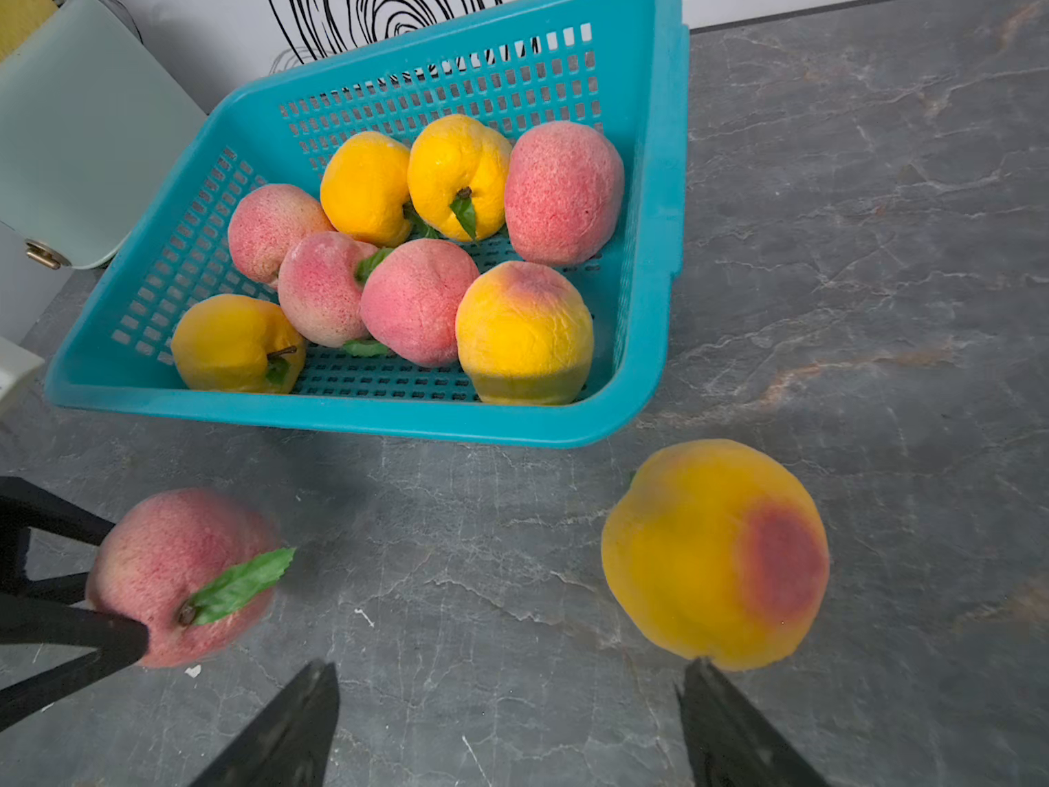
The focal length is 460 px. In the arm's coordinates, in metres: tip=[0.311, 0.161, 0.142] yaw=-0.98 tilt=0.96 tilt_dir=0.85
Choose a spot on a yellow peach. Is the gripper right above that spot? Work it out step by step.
Yellow peach: at (713, 538)
Spot straight below the gripper: (615, 623)
Offset right in the picture ≈ 0.044 m
Offset up in the picture ≈ 0.025 m
Picture right, in the arm's axes = (cos(yaw), sin(yaw)) = (cos(-0.98), sin(-0.98)) = (0.557, -0.830)
Picture up, in the arm's axes = (-sin(yaw), cos(yaw)) = (0.830, 0.557)
Move = offset right * picture right + offset up * picture up = 0.044 * (0.557, -0.830) + 0.025 * (0.830, 0.557) = (0.045, -0.023) m
New position = tip + move = (0.311, 0.161) + (0.045, -0.023) = (0.356, 0.138) m
Length of the move = sqrt(0.045^2 + (-0.023)^2) = 0.051 m
Lined up (within 0.02 m)? 0.051 >= 0.02, so no
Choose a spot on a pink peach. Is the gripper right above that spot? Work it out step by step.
Pink peach: at (420, 281)
Spot straight below the gripper: (615, 623)
Offset right in the picture ≈ -0.085 m
Offset up in the picture ≈ 0.158 m
Picture right, in the arm's axes = (cos(yaw), sin(yaw)) = (cos(-0.98), sin(-0.98)) = (0.557, -0.830)
Picture up, in the arm's axes = (-sin(yaw), cos(yaw)) = (0.830, 0.557)
Move = offset right * picture right + offset up * picture up = -0.085 * (0.557, -0.830) + 0.158 * (0.830, 0.557) = (0.084, 0.159) m
New position = tip + move = (0.311, 0.161) + (0.084, 0.159) = (0.395, 0.320) m
Length of the move = sqrt(0.084^2 + 0.159^2) = 0.180 m
Lined up (within 0.02 m)? 0.180 >= 0.02, so no
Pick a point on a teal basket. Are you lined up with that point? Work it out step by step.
Teal basket: at (580, 54)
Spot straight below the gripper: (615, 623)
Offset right in the picture ≈ 0.013 m (measured parallel to the ground, though from here the point appears left of the landing spot)
Offset up in the picture ≈ 0.298 m
Picture right, in the arm's axes = (cos(yaw), sin(yaw)) = (cos(-0.98), sin(-0.98)) = (0.557, -0.830)
Picture up, in the arm's axes = (-sin(yaw), cos(yaw)) = (0.830, 0.557)
Move = offset right * picture right + offset up * picture up = 0.013 * (0.557, -0.830) + 0.298 * (0.830, 0.557) = (0.255, 0.155) m
New position = tip + move = (0.311, 0.161) + (0.255, 0.155) = (0.566, 0.316) m
Length of the move = sqrt(0.255^2 + 0.155^2) = 0.298 m
Lined up (within 0.02 m)? 0.298 >= 0.02, so no
